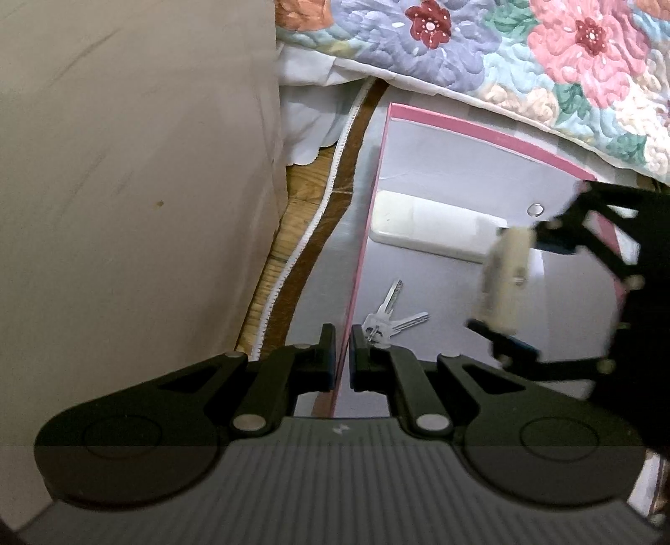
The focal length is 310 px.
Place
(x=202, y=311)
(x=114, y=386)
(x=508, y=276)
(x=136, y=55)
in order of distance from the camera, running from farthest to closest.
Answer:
1. (x=202, y=311)
2. (x=508, y=276)
3. (x=114, y=386)
4. (x=136, y=55)

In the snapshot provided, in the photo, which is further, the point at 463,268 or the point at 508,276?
the point at 463,268

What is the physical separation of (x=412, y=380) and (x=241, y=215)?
0.495ft

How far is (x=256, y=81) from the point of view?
0.501 feet

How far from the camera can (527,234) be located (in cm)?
13.8

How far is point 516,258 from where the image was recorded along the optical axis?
0.448 feet

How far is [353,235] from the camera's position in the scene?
0.912 ft

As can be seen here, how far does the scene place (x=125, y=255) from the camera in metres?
0.09

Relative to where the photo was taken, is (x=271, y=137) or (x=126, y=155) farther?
(x=271, y=137)

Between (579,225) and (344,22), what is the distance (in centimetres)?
20.5

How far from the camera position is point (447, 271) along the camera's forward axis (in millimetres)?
268

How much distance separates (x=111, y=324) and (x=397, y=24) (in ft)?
0.87

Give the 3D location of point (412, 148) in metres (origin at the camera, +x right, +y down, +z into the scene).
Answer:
(0.063, -0.090, 0.245)

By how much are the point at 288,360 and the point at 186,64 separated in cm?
11.1

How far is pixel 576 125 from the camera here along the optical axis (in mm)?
249

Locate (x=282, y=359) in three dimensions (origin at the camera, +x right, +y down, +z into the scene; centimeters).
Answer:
(-1.7, 3.2, 9.4)

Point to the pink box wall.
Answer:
(361, 268)

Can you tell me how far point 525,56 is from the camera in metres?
0.22
